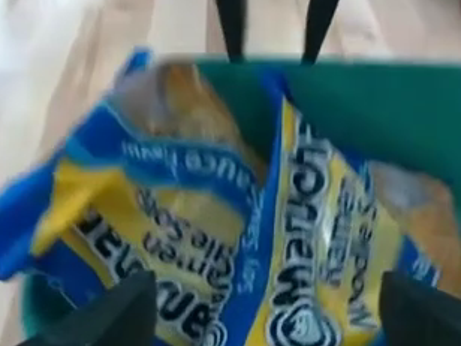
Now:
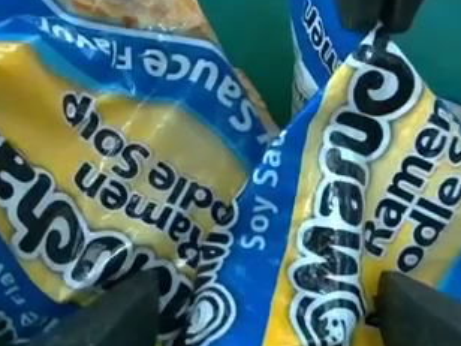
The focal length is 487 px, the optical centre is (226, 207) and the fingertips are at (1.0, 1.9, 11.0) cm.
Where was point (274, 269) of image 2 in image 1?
[258, 303]
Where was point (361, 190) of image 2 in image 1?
[311, 243]
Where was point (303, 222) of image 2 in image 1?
[277, 268]
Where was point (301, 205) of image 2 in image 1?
[276, 258]
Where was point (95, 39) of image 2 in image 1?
[155, 151]
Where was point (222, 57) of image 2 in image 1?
[237, 155]
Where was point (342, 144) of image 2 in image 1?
[294, 215]
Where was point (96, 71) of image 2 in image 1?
[157, 171]
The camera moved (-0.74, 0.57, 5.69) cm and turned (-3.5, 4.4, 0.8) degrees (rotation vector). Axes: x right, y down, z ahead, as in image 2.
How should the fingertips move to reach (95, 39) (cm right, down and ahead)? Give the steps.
In image 1: (155, 151)
Lens distortion: small
With the camera's turn undone = (155, 151) rotated by (3.5, -4.4, -0.8) degrees = (114, 121)
Shift in y = 121 - 39 = 82 px
Pixels from centre = 121 - 207 = -86 px
Depth = (focal length × move down - pixels from centre × move ahead) / shift = (487 × 0.57 - (-86) × 5.69) / 82 = (277.59 - (-489.34)) / 82 = 766.93 / 82 = 9.4 cm
Right of the camera = (x - centre x) × depth / focal length = (95 - 226) × 9.4 / 487 = -2.5 cm
Down from the camera = (y - centre y) × depth / focal length = (39 - 207) × 9.4 / 487 = -3.2 cm
From the fingertips = (right, down, depth) - fingertips = (-2.5, -3.2, 9.4) - (1.0, 1.9, 11.0) = (-3.5, -5.1, -1.6) cm
Between the fingers? no
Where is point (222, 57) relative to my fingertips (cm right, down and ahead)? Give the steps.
In image 1: (237, 155)
Lens distortion: small
With the camera's turn undone = (237, 155) rotated by (3.5, -4.4, -0.8) degrees = (199, 125)
Shift in y = 125 - 57 = 68 px
Pixels from centre = 125 - 207 = -82 px
Depth = (focal length × move down - pixels from centre × move ahead) / shift = (487 × 0.57 - (-82) × 5.69) / 68 = (277.59 - (-466.58)) / 68 = 744.17 / 68 = 10.9 cm
Right of the camera = (x - centre x) × depth / focal length = (222 - 226) × 10.9 / 487 = -0.1 cm
Down from the camera = (y - centre y) × depth / focal length = (57 - 207) × 10.9 / 487 = -3.4 cm
From the fingertips = (right, down, depth) - fingertips = (-0.1, -3.4, 10.9) - (1.0, 1.9, 11.0) = (-1.1, -5.3, -0.1) cm
Between the fingers? no
